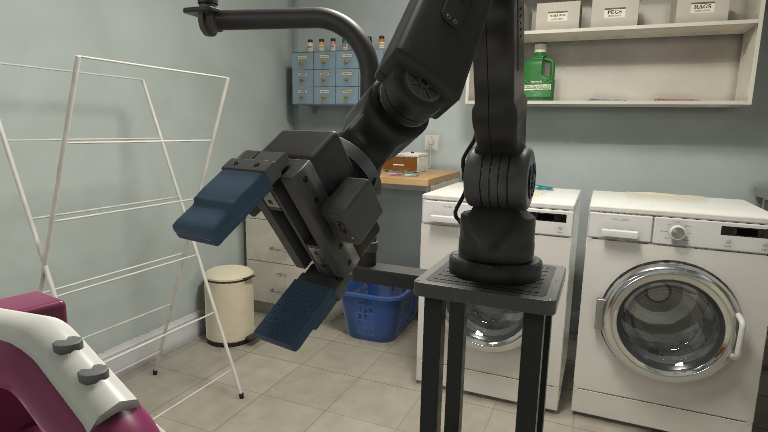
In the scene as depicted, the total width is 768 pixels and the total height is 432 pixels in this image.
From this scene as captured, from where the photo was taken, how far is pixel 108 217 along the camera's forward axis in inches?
85.90

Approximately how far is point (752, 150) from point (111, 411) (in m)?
2.923

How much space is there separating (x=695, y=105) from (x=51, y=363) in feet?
8.886

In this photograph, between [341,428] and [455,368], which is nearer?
[455,368]

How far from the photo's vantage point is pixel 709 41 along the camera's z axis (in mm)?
2429

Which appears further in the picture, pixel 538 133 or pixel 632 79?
pixel 538 133

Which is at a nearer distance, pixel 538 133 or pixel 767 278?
pixel 767 278

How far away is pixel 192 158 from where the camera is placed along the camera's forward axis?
2.598 metres

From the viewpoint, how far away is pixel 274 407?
2.064m

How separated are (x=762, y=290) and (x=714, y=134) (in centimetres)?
103.2

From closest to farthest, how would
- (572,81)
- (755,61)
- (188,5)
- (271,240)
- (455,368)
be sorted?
(455,368) < (755,61) < (188,5) < (572,81) < (271,240)

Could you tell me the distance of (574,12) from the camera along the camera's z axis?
7.996 ft

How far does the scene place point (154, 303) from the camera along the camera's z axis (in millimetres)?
2453

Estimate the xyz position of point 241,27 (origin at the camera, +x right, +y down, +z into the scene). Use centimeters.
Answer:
(-23.5, -31.1, 84.8)

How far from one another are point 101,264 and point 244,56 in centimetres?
138.4

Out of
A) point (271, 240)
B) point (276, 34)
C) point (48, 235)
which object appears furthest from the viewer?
point (276, 34)

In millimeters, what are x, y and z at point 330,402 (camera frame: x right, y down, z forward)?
(-220, 767, 2110)

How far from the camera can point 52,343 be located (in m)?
0.226

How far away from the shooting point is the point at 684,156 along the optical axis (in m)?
2.545

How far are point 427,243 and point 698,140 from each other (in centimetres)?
148.2

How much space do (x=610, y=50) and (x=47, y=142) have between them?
2.560m

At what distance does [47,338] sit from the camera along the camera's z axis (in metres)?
0.229

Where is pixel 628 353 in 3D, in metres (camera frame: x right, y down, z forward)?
(0.906, 0.509, 1.901)
